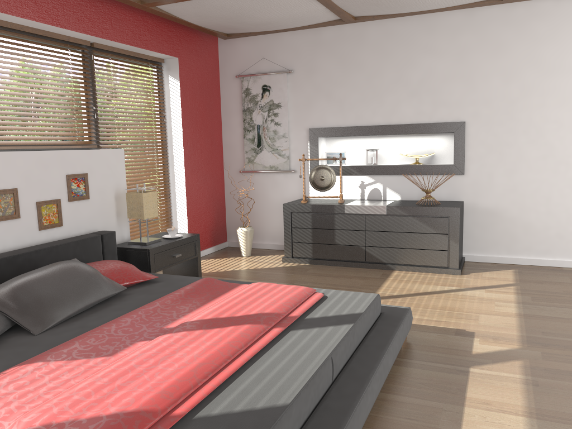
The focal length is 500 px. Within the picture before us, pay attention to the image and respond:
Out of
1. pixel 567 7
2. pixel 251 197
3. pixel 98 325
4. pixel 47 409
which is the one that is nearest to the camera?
pixel 47 409

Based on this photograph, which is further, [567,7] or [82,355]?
[567,7]

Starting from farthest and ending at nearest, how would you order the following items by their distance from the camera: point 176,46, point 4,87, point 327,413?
point 176,46 → point 4,87 → point 327,413

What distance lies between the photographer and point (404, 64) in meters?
4.92

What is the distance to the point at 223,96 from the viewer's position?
576 centimetres

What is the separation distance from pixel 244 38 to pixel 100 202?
105 inches

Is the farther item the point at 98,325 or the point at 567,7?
the point at 567,7

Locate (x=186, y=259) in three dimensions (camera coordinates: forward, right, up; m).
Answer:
(4.30, -0.86, -0.39)

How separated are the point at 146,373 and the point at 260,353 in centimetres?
49

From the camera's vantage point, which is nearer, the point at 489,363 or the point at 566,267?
the point at 489,363

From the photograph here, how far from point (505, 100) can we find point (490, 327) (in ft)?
7.90

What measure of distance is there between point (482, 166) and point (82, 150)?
11.7 ft

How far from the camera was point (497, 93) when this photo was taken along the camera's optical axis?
4.62 meters

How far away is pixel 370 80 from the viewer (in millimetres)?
5072

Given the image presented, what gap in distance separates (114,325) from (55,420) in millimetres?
862

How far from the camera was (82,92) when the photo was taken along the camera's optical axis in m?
4.10

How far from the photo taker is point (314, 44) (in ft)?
17.2

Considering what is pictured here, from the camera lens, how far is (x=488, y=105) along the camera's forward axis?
467 centimetres

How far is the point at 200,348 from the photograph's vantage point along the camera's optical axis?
206 centimetres

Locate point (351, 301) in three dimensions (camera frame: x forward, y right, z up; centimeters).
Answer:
(277, 36, -49)

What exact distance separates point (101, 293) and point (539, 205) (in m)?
3.89

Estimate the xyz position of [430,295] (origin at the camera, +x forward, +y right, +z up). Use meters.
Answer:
(3.86, 1.13, -0.63)

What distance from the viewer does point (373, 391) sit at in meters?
2.12
